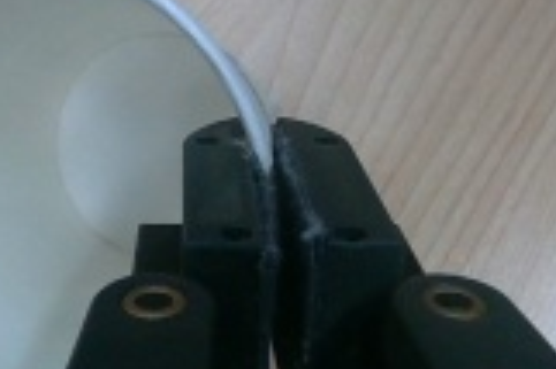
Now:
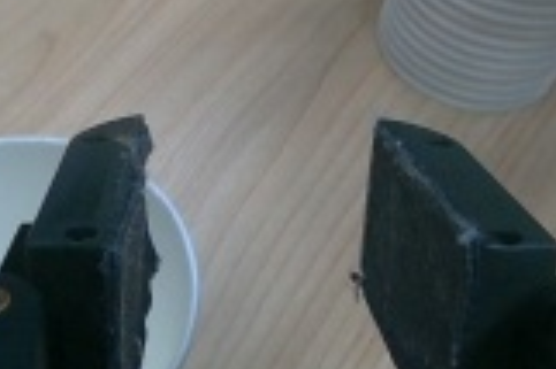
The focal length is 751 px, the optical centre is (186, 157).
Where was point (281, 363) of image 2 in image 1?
[416, 152]
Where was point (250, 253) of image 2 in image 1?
[373, 28]
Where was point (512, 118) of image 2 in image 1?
out of view
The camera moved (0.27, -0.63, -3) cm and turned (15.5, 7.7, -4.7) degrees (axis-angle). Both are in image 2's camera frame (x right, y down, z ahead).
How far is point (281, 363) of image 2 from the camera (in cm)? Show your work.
Same point in image 1: (416, 152)
Lens distortion: small
Without the rotation = (416, 152) rotated by (-15.5, -7.7, 4.7) degrees = (307, 372)
Parallax in x = 307 - 281 = 26 px
Pixels from centre = 307 - 186 = 121 px
Depth = (focal length * move right - pixels from centre * move ahead) / parallax = (751 * 0.27 - 121 * (-3)) / 26 = (202.77 - (-363)) / 26 = 565.77 / 26 = 21.8 cm
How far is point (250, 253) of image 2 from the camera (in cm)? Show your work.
Same point in image 1: (373, 28)
Lens distortion: small
Without the rotation = (373, 28) rotated by (-15.5, -7.7, 4.7) degrees = (269, 245)
Parallax in x = 269 - 250 = 19 px
Pixels from centre = 269 - 186 = 83 px
Depth = (focal length * move right - pixels from centre * move ahead) / parallax = (751 * 0.27 - 83 * (-3)) / 19 = (202.77 - (-249)) / 19 = 451.77 / 19 = 23.8 cm
